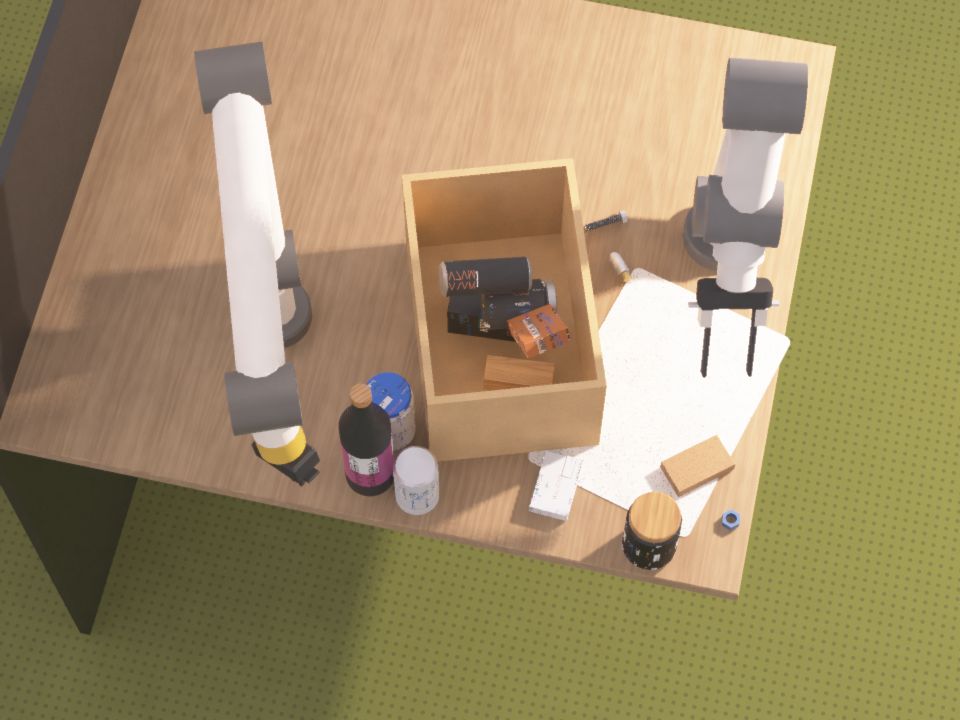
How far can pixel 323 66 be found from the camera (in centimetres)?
365.9

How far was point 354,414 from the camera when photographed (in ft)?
10.25

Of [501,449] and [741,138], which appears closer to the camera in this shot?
[741,138]

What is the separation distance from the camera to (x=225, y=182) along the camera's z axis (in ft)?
9.75

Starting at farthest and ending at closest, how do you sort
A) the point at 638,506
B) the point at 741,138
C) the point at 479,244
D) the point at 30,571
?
the point at 30,571 → the point at 479,244 → the point at 638,506 → the point at 741,138

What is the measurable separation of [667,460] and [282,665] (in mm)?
1173

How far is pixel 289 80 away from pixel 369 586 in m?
1.10

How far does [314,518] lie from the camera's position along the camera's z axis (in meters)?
4.33

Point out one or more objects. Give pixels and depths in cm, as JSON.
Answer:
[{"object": "can", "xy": [485, 276], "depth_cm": 326.9}, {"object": "block", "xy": [516, 373], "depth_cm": 338.1}]

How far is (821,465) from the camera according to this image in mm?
4380

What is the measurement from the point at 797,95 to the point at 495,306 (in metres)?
0.65

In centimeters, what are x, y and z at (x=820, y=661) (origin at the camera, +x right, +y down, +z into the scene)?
(65.1, 57.6, 421.1)

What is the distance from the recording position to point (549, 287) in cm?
333.0

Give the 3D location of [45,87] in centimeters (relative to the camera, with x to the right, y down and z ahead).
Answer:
(-64.8, -40.7, 328.8)

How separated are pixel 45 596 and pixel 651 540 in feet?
5.08

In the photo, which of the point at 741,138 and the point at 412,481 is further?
the point at 412,481

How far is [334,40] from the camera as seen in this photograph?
3.68 metres

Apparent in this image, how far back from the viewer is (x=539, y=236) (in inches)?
138.62
